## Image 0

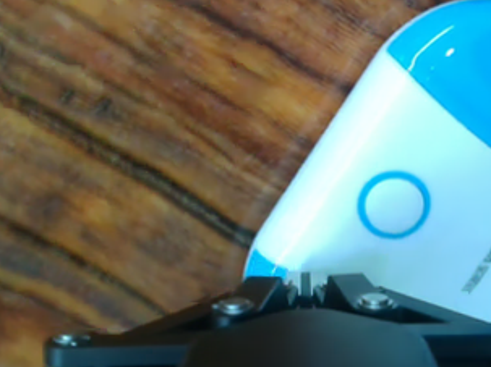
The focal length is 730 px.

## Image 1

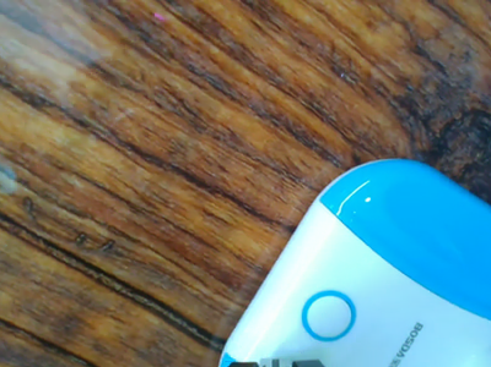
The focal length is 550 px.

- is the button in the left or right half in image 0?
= right
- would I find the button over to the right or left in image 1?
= right
